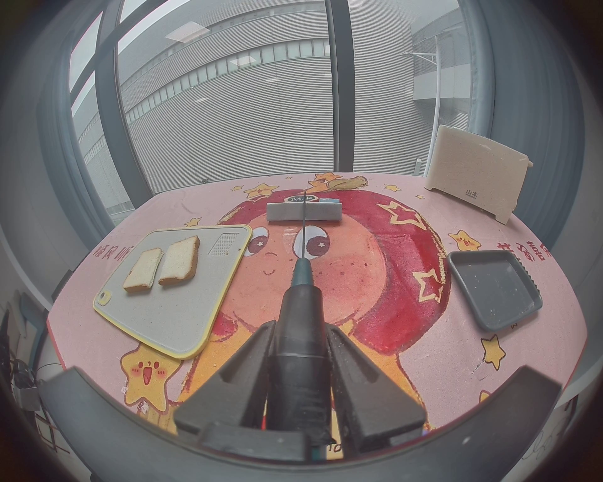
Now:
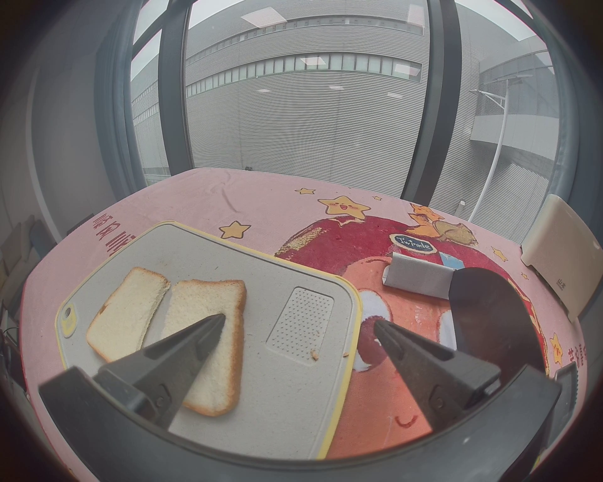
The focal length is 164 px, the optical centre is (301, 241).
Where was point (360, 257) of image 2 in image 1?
[260, 214]
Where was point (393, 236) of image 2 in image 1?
[286, 198]
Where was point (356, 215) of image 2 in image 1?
[266, 193]
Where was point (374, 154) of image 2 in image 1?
[300, 141]
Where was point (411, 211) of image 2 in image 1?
[312, 179]
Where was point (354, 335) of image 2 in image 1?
[245, 242]
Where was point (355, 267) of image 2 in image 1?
[255, 219]
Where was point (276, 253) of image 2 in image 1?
[215, 224]
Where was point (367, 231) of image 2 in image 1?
[270, 200]
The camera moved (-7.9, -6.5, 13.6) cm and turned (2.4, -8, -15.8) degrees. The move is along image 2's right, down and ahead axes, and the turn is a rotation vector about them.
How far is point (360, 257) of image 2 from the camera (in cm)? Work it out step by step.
Match in image 1: (260, 214)
Lens distortion: small
Without the rotation = (260, 214) rotated by (-2.4, 8, 15.8) degrees = (291, 215)
Parallax in x = 291 - 360 = -69 px
Pixels from centre = 291 - 301 = -10 px
Depth = (focal length * move right - pixels from centre * move ahead) / parallax = (164 * (-7.9) - (-10) * 13.6) / (-69) = (-1295.6 - (-136)) / (-69) = -1159.6 / (-69) = 16.8 cm
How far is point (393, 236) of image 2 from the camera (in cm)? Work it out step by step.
Match in image 1: (286, 198)
Lens distortion: too large to triangulate
Estimated depth ≈ 19.6 cm
